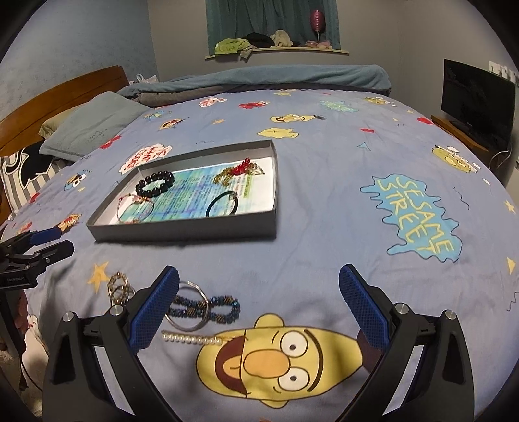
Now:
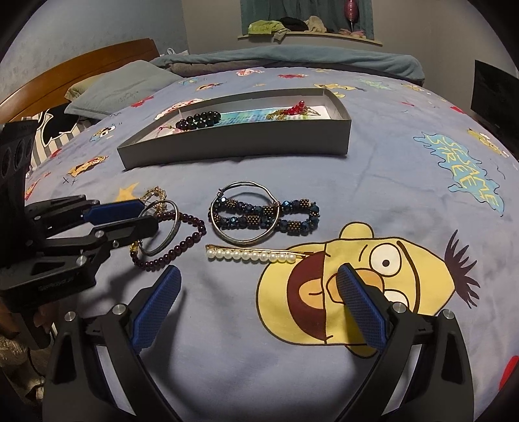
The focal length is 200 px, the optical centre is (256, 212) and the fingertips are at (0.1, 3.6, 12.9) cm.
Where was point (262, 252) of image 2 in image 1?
[198, 337]
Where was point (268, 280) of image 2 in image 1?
[203, 356]
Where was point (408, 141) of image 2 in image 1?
[353, 196]
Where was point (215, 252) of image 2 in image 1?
[167, 337]
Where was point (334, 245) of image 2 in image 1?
[251, 331]
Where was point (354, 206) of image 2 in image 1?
[270, 299]
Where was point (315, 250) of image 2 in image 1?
[237, 335]
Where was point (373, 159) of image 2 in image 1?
[304, 236]
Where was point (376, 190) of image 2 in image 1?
[294, 281]
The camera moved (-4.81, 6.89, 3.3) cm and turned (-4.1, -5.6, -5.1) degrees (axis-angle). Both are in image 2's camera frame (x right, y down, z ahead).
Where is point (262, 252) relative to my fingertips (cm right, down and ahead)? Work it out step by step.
Match in image 1: (198, 337)
Lens distortion: too large to triangulate
Depth by eye ≈ 12.2 cm
Right of the camera = (x - centre x) * depth / focal length = (262 - 256) * 12.2 / 200 = 0.4 cm
Down from the camera = (y - centre y) * depth / focal length = (252 - 212) * 12.2 / 200 = 2.4 cm
Offset = (right, down, depth) - fingertips = (0.4, 2.4, 12.2) - (0.1, 3.6, 12.9) = (0.3, -1.2, -0.7) cm
Between the fingers? maybe
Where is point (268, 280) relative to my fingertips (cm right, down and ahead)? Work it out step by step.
Match in image 1: (203, 356)
Lens distortion: too large to triangulate
Depth by eye ≈ 11.1 cm
Right of the camera = (x - centre x) * depth / focal length = (268 - 256) * 11.1 / 200 = 0.7 cm
Down from the camera = (y - centre y) * depth / focal length = (280 - 212) * 11.1 / 200 = 3.8 cm
Offset = (right, down, depth) - fingertips = (0.7, 3.8, 11.1) - (0.1, 3.6, 12.9) = (0.6, 0.2, -1.8) cm
Between the fingers? yes
